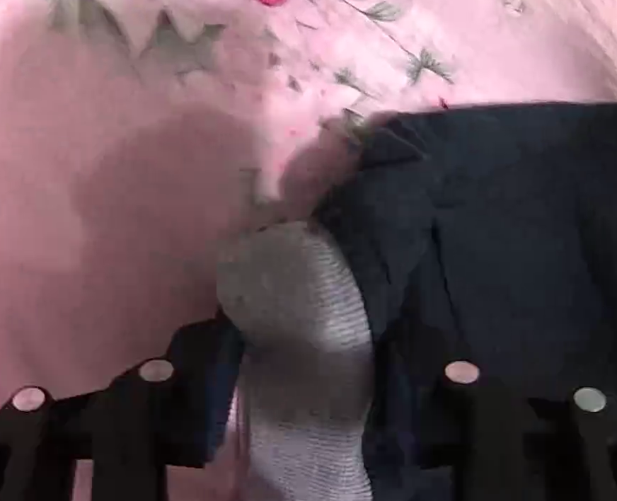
**Question:** What depth does the camera see the spot at (60, 168) at?
**Answer:** 0.112 m.

**Question:** What is the distance between the camera and the spot at (456, 235)?
**Answer:** 0.158 m.

**Question:** distance the spot at (296, 492) and the spot at (281, 13)
**Answer:** 0.160 m.

**Question:** Which object lies further away from the lens, the spot at (241, 134) or the spot at (498, 22)?
**Answer:** The spot at (498, 22).

**Question:** How much distance separates the camera from the spot at (281, 13)?
**Answer:** 0.146 m.

